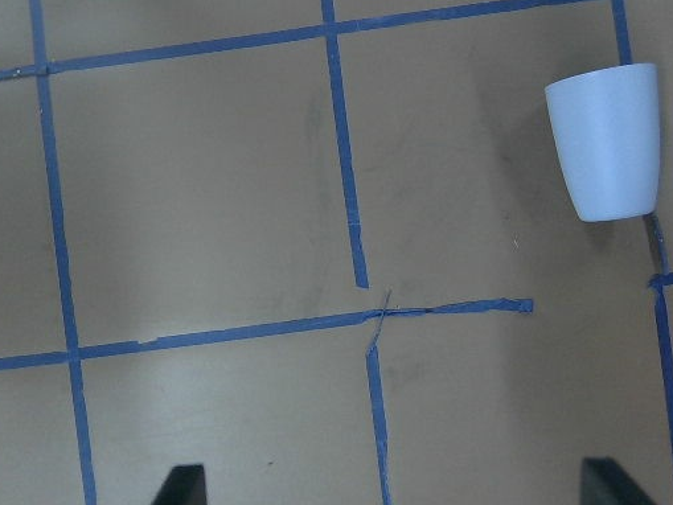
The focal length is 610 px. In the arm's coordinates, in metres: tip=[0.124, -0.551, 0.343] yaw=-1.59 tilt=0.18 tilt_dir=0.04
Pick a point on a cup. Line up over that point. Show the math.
Cup: at (603, 110)
Spot straight below the gripper: (368, 356)
Offset right in the image ≈ 0.170 m
Offset up in the image ≈ 0.176 m
Image right, in the arm's axes = (cos(yaw), sin(yaw)) = (cos(-1.59), sin(-1.59)) = (-0.019, -1.000)
Image up, in the arm's axes = (-sin(yaw), cos(yaw)) = (1.000, -0.019)
Move = offset right * image right + offset up * image up = 0.170 * (-0.019, -1.000) + 0.176 * (1.000, -0.019) = (0.173, -0.173) m
New position = tip + move = (0.124, -0.551) + (0.173, -0.173) = (0.297, -0.724) m
Length of the move = sqrt(0.173^2 + (-0.173)^2) = 0.245 m
Already lined up (within 0.02 m)? 0.245 >= 0.02, so no
